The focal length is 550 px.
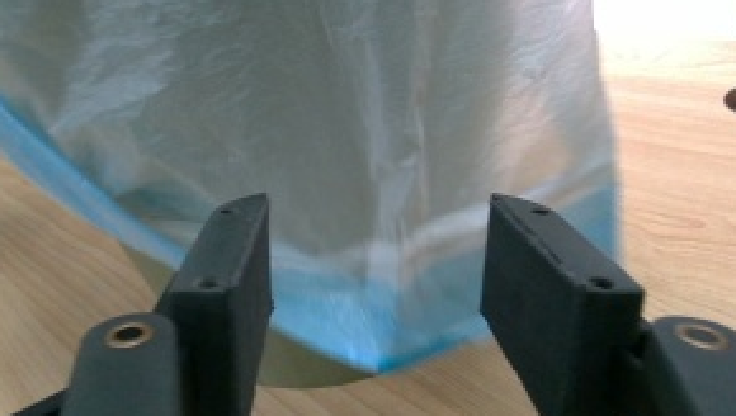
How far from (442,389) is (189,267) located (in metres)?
0.161

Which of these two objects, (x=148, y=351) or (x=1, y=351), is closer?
(x=148, y=351)

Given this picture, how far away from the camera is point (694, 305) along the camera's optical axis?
228mm

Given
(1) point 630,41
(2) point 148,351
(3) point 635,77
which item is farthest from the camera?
(1) point 630,41

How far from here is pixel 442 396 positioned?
21.3 cm

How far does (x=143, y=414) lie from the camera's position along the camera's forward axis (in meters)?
0.054

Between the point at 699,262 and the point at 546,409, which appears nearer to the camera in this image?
the point at 546,409

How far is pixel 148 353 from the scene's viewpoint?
63 mm

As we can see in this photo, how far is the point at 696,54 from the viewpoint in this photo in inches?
15.74

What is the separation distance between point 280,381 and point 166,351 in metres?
0.171

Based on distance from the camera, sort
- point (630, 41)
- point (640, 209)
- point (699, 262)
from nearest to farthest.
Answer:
point (699, 262) → point (640, 209) → point (630, 41)

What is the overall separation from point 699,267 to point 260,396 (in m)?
0.193

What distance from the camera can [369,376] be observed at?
22.4cm

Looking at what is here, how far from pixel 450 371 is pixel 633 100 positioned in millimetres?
239

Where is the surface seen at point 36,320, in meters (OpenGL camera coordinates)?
(-0.181, -0.062, -0.289)

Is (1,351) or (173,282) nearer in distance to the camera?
(173,282)

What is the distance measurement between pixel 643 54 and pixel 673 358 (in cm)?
40.8

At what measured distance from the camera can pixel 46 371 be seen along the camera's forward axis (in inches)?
10.12

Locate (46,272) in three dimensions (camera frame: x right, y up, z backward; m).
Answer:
(-0.196, -0.039, -0.323)

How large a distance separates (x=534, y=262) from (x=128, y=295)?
263 mm

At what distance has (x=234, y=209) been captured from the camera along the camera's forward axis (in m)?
0.100

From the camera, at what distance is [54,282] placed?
0.314 m

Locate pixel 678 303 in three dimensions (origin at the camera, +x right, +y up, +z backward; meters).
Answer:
(0.124, -0.038, -0.229)
